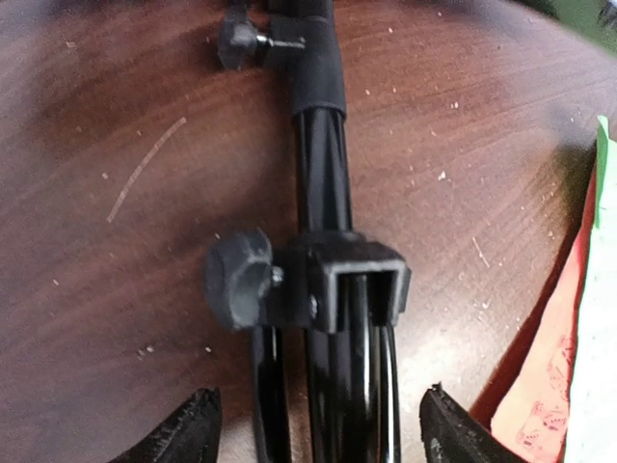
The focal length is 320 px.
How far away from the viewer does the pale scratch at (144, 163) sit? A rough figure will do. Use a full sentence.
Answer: The distance between the lens and the pale scratch at (144, 163) is 12 cm.
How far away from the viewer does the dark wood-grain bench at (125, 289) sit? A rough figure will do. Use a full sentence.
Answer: The distance between the lens and the dark wood-grain bench at (125, 289) is 11 cm.
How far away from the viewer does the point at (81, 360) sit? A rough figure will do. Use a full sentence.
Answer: The distance between the lens and the point at (81, 360) is 11 cm.
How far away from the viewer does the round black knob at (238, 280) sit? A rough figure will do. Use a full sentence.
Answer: The distance between the lens and the round black knob at (238, 280) is 7 cm.
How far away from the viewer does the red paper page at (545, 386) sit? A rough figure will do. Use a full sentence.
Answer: The distance between the lens and the red paper page at (545, 386) is 15 cm.
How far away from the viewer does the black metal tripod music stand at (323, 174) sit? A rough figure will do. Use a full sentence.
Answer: The distance between the lens and the black metal tripod music stand at (323, 174) is 11 cm.
